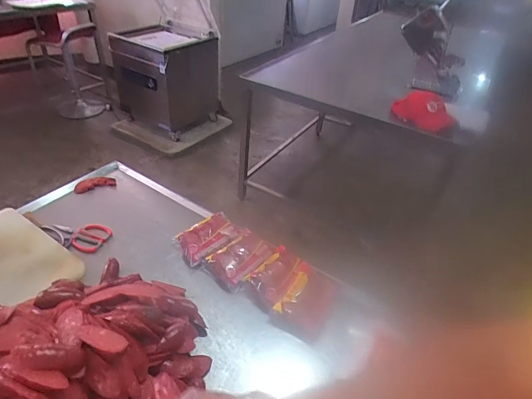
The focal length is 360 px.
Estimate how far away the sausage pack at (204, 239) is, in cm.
84.3
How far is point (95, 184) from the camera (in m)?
0.984
